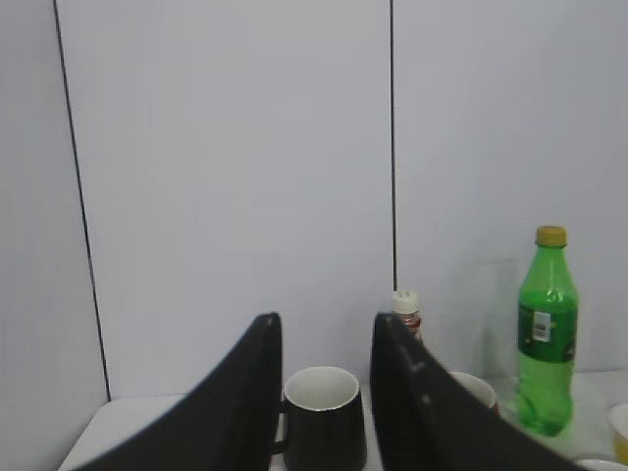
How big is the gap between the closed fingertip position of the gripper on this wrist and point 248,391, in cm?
4.1

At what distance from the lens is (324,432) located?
0.484 metres

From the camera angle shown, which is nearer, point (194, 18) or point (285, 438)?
point (285, 438)

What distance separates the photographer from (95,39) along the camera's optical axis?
0.585 meters

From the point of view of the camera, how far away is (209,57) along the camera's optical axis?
0.594 meters

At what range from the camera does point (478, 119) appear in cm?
62.0

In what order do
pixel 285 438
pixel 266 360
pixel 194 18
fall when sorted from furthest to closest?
pixel 194 18 → pixel 285 438 → pixel 266 360

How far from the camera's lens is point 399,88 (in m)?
0.608

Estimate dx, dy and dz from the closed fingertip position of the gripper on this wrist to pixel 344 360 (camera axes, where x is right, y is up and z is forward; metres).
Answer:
(0.041, -0.166, 0.554)

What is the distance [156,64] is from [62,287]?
290 millimetres

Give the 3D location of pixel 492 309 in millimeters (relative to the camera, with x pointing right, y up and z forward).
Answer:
(246, -125, 671)

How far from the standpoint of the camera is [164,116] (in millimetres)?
605

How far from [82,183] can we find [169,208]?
110mm

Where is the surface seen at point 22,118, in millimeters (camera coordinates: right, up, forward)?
(-309, 107, 516)

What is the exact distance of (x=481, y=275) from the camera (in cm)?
66.1

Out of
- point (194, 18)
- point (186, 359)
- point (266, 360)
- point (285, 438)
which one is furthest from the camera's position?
point (186, 359)

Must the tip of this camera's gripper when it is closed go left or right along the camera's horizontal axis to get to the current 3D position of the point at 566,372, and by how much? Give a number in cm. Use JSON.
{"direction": "right", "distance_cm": 28.0}

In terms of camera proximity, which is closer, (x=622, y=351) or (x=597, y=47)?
(x=597, y=47)

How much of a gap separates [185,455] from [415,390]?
39 mm

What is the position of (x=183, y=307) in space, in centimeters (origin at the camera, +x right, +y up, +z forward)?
(-17.5, -11.9, 65.0)

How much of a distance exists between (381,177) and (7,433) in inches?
19.58

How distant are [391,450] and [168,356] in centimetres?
62.1

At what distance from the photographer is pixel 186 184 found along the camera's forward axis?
62.1 cm

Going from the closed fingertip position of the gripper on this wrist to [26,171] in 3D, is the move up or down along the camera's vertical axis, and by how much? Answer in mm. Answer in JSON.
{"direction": "up", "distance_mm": 83}

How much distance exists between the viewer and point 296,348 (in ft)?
2.192

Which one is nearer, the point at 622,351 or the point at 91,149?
the point at 91,149

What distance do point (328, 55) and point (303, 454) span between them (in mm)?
455
